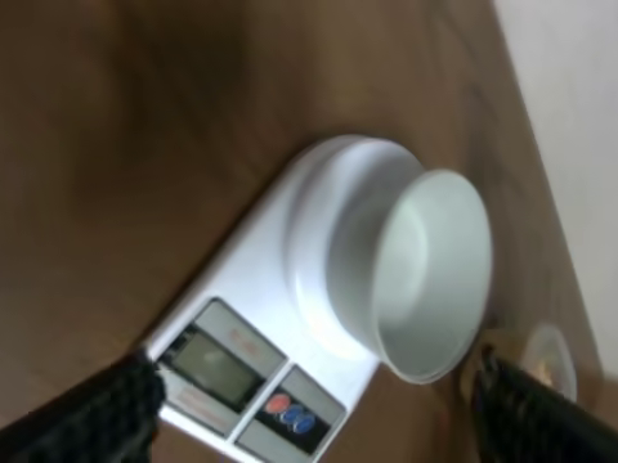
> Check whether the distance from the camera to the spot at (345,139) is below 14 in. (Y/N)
Y
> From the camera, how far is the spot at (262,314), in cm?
about 23.2 cm
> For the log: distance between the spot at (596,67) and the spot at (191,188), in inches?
about 16.6 in
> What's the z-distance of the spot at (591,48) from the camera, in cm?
about 39.8 cm
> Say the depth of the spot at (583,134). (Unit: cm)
about 47.2 cm
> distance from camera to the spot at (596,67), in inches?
about 16.1 in
